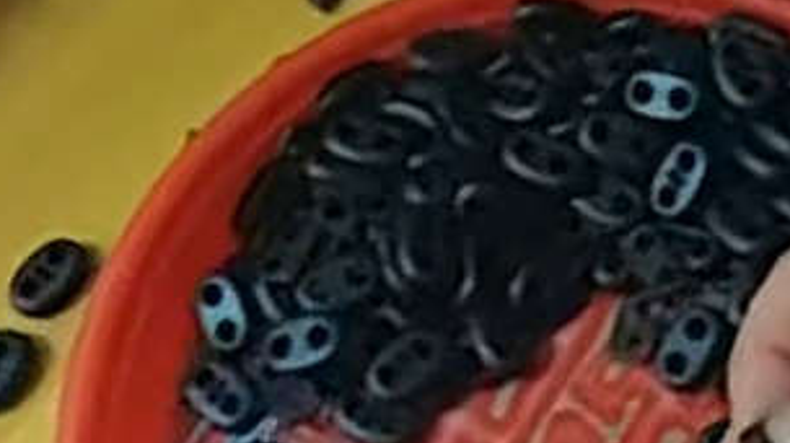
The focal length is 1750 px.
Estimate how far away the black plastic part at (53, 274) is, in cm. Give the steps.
Edge pixels: (17, 314), (87, 244)
Actual size: about 2.5 cm
Size in the image = sqrt((87 - 17)^2 + (314 - 244)^2) = 99 px
Depth = focal length * actual size / size in the image = 1750 * 2.5 / 99 = 44.2 cm
